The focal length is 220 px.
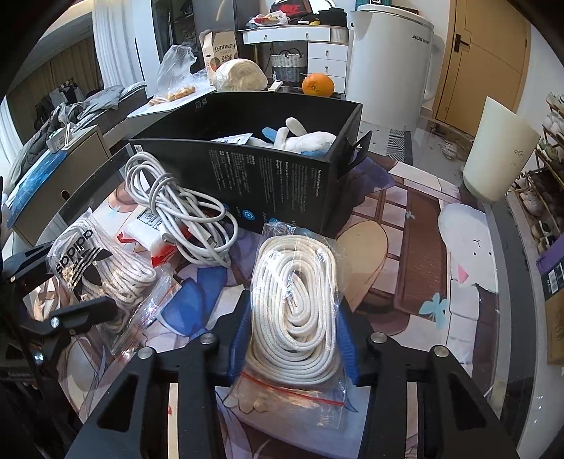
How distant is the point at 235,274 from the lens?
144 mm

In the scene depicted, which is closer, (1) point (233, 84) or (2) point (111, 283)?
(2) point (111, 283)

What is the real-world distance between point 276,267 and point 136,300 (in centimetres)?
10.7

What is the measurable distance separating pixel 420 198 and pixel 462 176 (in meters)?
0.127

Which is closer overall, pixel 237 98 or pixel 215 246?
pixel 215 246

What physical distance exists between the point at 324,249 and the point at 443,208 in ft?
0.512

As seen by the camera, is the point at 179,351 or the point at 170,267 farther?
the point at 170,267

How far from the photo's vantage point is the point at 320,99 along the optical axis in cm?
16.7

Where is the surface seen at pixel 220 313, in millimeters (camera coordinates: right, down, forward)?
(-46, 43, 127)

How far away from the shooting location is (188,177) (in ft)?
0.471

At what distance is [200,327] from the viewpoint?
0.121 metres

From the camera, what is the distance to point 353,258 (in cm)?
15.1

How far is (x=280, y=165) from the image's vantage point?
0.105 metres

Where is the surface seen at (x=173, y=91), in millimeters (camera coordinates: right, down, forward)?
(-638, -822, 815)

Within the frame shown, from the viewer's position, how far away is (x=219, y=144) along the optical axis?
0.108 metres

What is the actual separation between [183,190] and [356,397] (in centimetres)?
17.8

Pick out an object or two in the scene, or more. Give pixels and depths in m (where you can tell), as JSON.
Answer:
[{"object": "printed cartoon mat", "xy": [423, 247], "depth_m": 0.156}, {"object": "white bin", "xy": [501, 152]}, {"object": "black open box", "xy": [275, 170], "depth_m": 0.109}, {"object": "orange", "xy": [317, 85], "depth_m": 0.334}, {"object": "white coiled cable", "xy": [180, 208]}]

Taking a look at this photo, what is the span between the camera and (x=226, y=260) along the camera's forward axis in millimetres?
140
